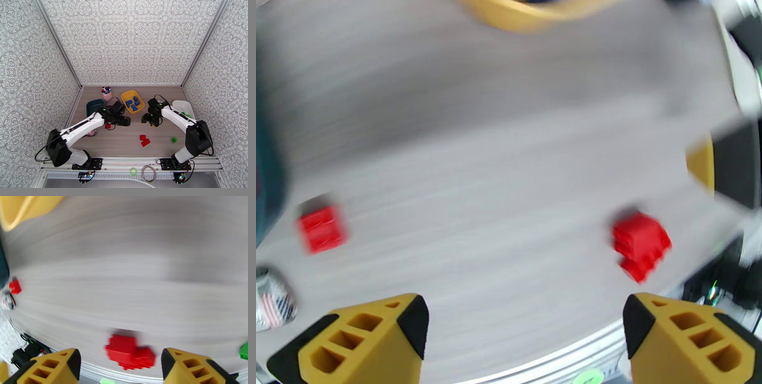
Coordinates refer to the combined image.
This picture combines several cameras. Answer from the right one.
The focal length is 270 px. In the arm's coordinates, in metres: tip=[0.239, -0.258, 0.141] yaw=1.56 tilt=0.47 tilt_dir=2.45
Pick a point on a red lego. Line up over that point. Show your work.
Red lego: pixel (322, 228)
Going straight down, the gripper lands at: (470, 225)
Gap right in the image ≈ -0.124 m
Gap up in the image ≈ 0.005 m
Image right, in the arm's axes = (cos(yaw), sin(yaw)) = (cos(1.56), sin(1.56)) = (0.011, 1.000)
Image up, in the arm's axes = (-sin(yaw), cos(yaw)) = (-1.000, 0.011)
Move = gap right · image right + gap up · image up = -0.124 · (0.011, 1.000) + 0.005 · (-1.000, 0.011) = (-0.006, -0.124) m
Goal = tip + move = (0.239, -0.258) + (-0.006, -0.124) = (0.233, -0.382) m
Distance to move = √((-0.006)² + (-0.124)²) = 0.124 m
Lined up already (within 0.02 m)? 0.124 ≥ 0.02, so no
